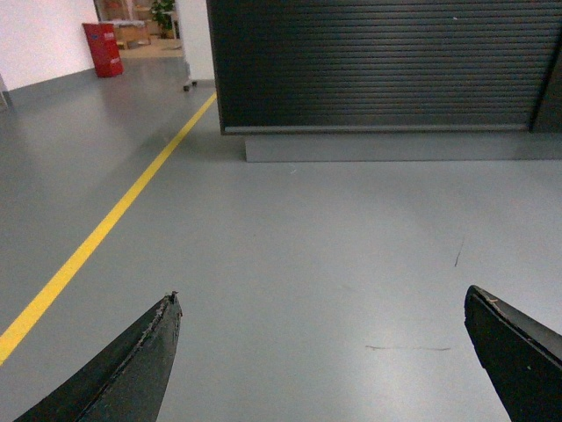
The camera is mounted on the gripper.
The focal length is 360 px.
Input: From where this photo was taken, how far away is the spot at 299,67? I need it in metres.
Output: Roughly 1.381 m.
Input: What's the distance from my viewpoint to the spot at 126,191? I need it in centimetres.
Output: Maybe 138.7 cm.
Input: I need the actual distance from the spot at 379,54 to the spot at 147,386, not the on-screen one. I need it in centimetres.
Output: Around 148.7 cm.
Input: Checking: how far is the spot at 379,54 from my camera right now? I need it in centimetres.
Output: 135.3 cm from the camera.
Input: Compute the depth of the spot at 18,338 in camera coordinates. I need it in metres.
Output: It's about 0.791 m away.
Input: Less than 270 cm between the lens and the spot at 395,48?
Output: Yep
